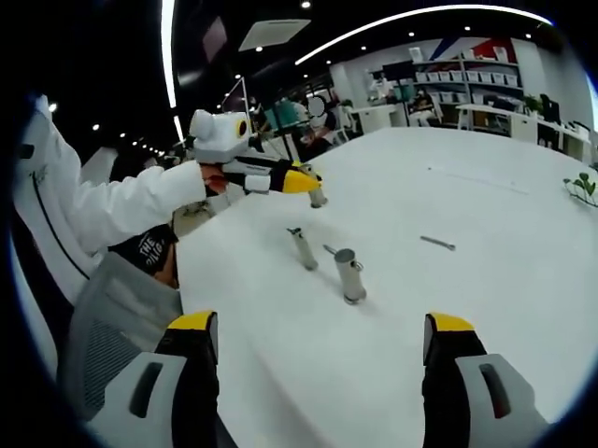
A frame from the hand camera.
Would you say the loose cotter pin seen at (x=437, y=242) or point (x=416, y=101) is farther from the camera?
Point (x=416, y=101) is further away.
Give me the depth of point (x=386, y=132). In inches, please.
Its depth is about 35 in.
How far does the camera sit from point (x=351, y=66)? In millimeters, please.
The camera is 3964 mm from point (x=351, y=66).
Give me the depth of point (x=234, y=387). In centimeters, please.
Roughly 15 cm from the viewpoint.
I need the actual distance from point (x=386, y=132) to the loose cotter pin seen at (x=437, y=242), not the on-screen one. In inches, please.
It's about 34 in.
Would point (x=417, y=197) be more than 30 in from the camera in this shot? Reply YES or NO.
NO
